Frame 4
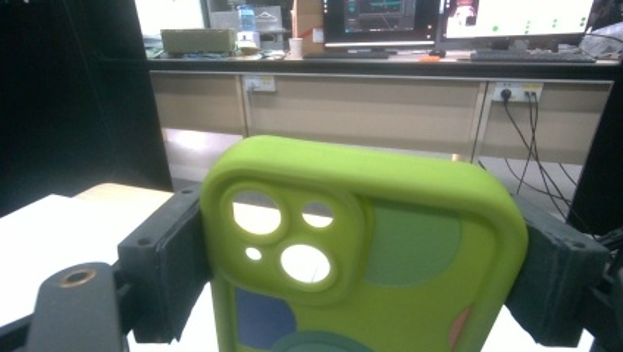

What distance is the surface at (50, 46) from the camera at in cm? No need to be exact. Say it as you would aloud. one hundred twenty-four centimetres
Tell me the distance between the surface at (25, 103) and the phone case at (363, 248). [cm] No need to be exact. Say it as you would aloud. one hundred fifty-five centimetres
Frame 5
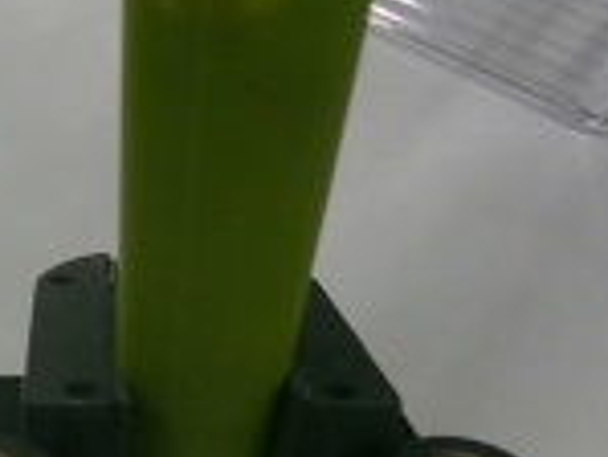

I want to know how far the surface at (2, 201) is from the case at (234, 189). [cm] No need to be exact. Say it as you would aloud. fifteen centimetres
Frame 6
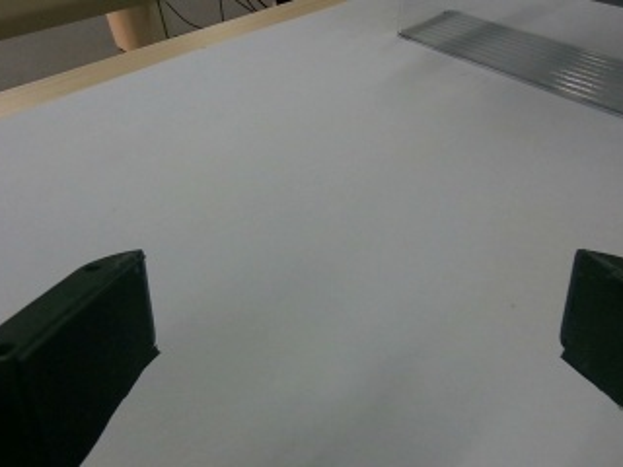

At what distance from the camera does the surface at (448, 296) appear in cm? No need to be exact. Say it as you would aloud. twenty centimetres
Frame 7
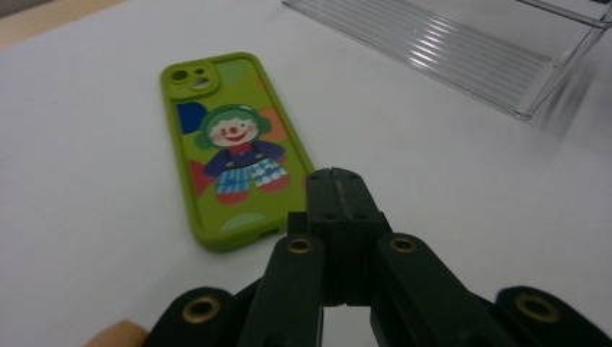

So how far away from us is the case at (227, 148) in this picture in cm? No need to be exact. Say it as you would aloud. twenty centimetres
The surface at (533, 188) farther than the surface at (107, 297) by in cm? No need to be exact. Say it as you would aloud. five centimetres
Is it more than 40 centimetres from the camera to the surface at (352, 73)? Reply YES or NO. NO
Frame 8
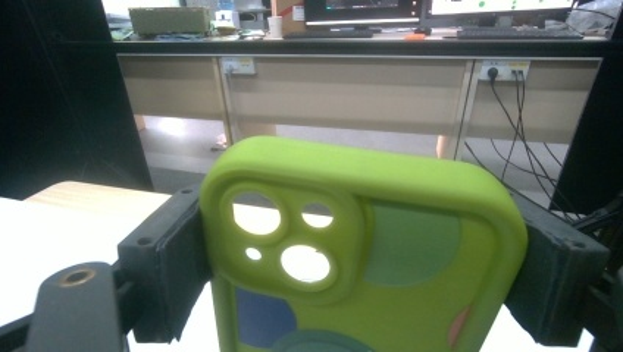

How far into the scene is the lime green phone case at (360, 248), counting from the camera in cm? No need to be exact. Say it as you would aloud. eight centimetres
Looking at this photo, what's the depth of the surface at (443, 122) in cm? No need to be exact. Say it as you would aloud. one hundred fifty-two centimetres
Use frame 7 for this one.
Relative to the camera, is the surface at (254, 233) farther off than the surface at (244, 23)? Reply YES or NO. NO
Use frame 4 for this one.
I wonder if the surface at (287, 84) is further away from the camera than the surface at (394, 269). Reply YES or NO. YES
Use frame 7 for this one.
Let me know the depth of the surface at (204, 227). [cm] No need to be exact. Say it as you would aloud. seventeen centimetres
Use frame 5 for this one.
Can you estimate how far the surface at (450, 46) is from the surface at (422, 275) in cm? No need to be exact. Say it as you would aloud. nine centimetres
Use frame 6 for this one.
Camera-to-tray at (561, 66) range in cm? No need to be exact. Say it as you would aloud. thirty-six centimetres
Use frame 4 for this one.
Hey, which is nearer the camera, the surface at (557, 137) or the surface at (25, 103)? the surface at (25, 103)
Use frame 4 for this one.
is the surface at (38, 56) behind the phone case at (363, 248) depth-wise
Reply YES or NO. YES
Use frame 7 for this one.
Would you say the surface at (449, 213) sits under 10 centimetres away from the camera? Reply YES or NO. NO
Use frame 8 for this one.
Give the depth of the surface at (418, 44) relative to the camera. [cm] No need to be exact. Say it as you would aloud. ninety-nine centimetres
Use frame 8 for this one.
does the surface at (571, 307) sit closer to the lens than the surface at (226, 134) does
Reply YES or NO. YES
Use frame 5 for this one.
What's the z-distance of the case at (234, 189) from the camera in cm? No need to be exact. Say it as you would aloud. seven centimetres
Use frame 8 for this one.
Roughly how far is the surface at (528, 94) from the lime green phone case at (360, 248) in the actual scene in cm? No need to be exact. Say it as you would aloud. one hundred fifty-six centimetres
